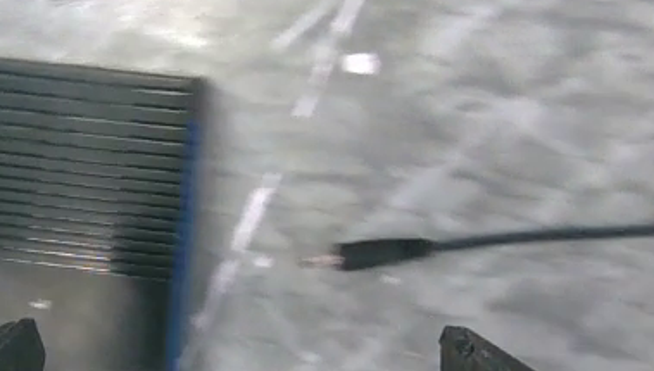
Assess if the spot at pixel x=40, y=276 is at a larger distance from the camera than the spot at pixel x=530, y=102. Return a boolean. Answer: false
Estimate the distance between the camera and the spot at pixel x=225, y=178. In m, please. Roughly is fine. Answer: 0.21
how far is the spot at pixel x=104, y=339 from the spot at pixel x=530, y=102 in real life
In m, please. Roughly is fine. Answer: 0.13
Report the point-to-point distance between the spot at pixel x=206, y=304 and the spot at pixel x=40, y=276. In m, please. Roughly is fine. Answer: 0.05
How far from the camera would you say the spot at pixel x=104, y=339 is, in m? Roughly is fine. Answer: 0.19
